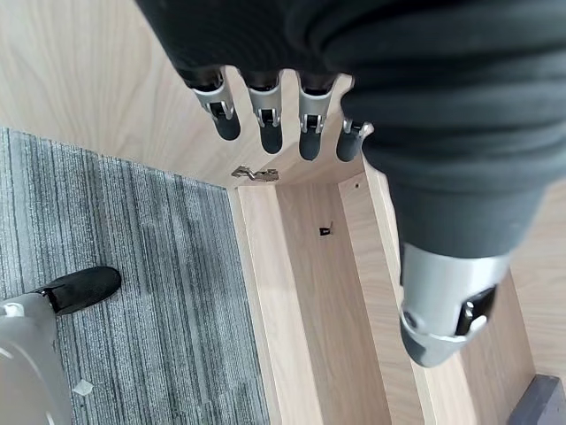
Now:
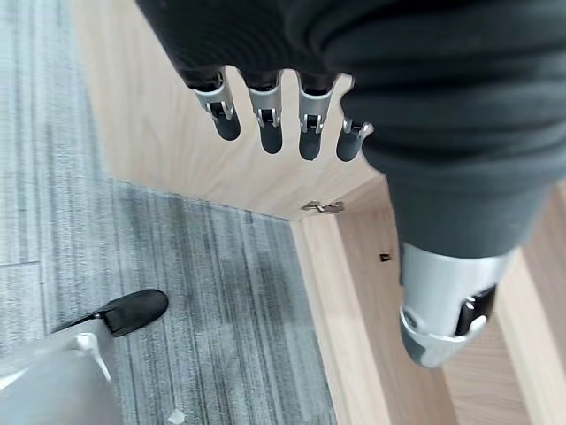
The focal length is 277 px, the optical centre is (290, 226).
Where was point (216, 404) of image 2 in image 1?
[130, 374]
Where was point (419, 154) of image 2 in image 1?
on the gripper
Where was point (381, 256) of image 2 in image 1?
[321, 230]
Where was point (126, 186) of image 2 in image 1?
[27, 138]
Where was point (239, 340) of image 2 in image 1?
[160, 311]
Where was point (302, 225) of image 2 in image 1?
[237, 194]
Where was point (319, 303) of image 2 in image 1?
[251, 274]
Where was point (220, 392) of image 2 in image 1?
[135, 363]
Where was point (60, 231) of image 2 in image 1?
out of view
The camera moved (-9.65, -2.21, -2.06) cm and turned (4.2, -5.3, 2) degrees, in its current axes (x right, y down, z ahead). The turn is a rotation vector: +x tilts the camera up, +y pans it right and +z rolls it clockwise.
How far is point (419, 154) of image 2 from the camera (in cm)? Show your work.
Match in image 1: it moves with the camera, so can't triangulate
Estimated depth ≈ 6.3 cm
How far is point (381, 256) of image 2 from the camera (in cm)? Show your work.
Match in image 1: (321, 230)
Lens distortion: small
With the camera's turn undone = (321, 230) rotated by (-4.2, 5.3, -2) degrees = (348, 249)
Shift in x = 348 − 381 = -33 px
Pixels from centre = 348 − 290 = 58 px
Depth = (focal length × move right − pixels from centre × move ahead) ÷ shift = (277 × (-9.65) − 58 × (-2.06)) ÷ (-33) = (-2673.05 − (-119.48)) ÷ (-33) = -2553.57 ÷ (-33) = 77.4 cm
